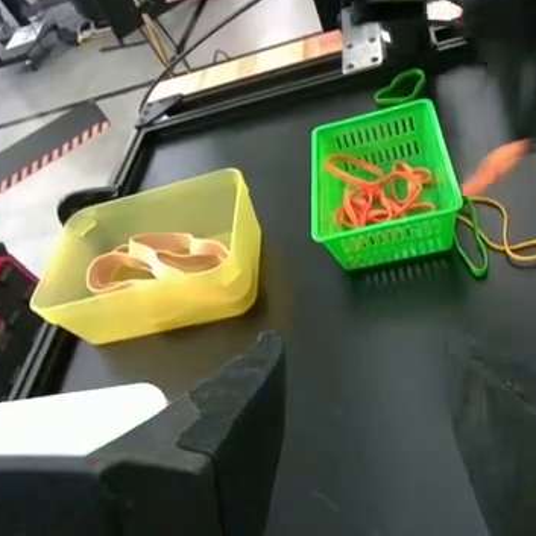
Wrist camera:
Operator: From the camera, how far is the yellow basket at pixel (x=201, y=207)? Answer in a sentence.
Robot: The estimated depth of the yellow basket at pixel (x=201, y=207) from the camera is 18.4 inches.
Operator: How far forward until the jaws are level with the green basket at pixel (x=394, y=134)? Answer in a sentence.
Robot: Projected onto the approach axis, the distance from the fingertips to the green basket at pixel (x=394, y=134) comes to 15.3 inches.
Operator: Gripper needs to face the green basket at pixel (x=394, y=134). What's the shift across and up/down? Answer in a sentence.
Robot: For a straight-on approach to the green basket at pixel (x=394, y=134), shift the end effector 2.3 inches to the right and 0.6 inches up.
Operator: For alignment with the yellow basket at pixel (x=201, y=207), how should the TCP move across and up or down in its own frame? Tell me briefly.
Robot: You'd move 5.0 inches to the left and 2.0 inches down.
